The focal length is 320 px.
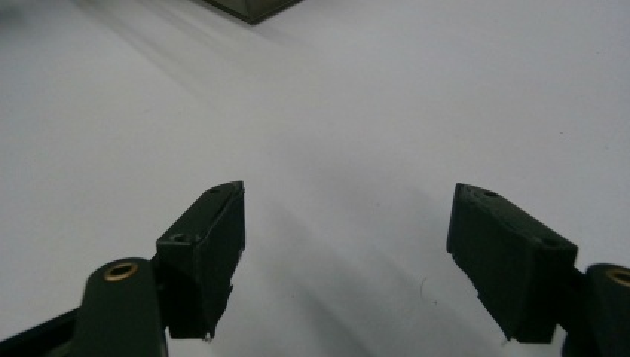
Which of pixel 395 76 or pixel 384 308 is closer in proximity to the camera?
pixel 384 308

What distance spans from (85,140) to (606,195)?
10.39 inches

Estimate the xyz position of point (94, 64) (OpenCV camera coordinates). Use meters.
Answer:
(-0.165, -0.086, 0.240)

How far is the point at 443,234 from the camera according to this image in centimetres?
13.0

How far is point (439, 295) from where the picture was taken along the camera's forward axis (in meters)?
0.116

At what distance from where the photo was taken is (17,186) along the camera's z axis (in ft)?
0.564

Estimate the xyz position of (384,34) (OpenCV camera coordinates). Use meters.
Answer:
(0.049, -0.101, 0.224)

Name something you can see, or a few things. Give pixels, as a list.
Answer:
- box [253,6]

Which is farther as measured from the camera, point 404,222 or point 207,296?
point 404,222

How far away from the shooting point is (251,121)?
0.602 feet

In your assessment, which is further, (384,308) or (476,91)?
(476,91)

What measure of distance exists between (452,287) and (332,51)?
166mm

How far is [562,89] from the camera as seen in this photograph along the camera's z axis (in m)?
0.174

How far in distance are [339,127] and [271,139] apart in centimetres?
3.7

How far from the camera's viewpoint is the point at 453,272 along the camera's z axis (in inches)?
4.75

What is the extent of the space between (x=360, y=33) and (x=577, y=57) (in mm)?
133

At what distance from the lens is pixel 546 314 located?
0.214ft

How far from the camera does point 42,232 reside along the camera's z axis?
15.2 centimetres
